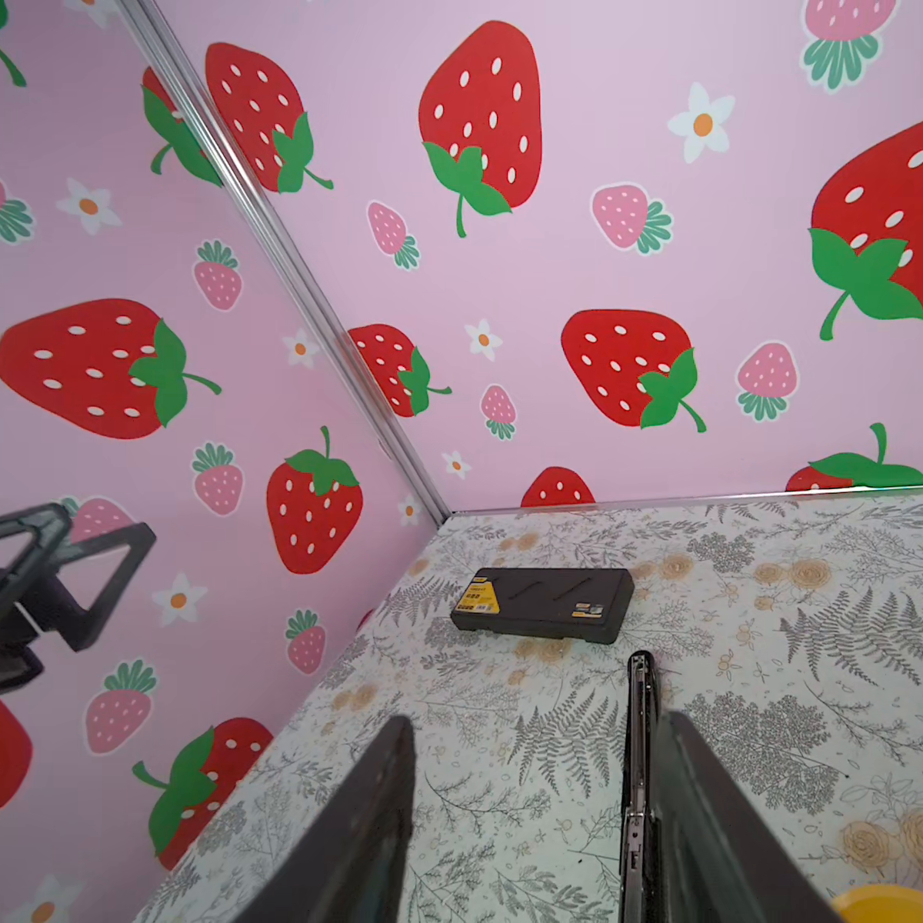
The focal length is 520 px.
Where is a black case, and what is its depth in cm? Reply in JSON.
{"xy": [517, 601], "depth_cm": 67.4}
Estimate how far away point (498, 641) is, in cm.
67.0
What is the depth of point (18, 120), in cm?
60.5
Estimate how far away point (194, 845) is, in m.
0.612
